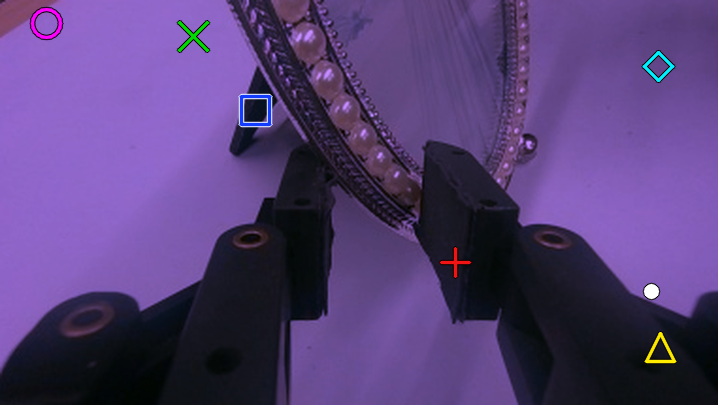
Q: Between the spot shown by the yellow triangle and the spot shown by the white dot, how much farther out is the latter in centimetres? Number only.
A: 9.0
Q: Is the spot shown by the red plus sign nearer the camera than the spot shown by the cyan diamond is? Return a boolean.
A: True
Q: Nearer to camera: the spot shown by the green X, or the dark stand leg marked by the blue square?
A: dark stand leg marked by the blue square
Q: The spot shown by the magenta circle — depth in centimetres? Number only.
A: 27.3
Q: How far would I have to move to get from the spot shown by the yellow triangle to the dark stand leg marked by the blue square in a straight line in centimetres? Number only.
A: 16.6
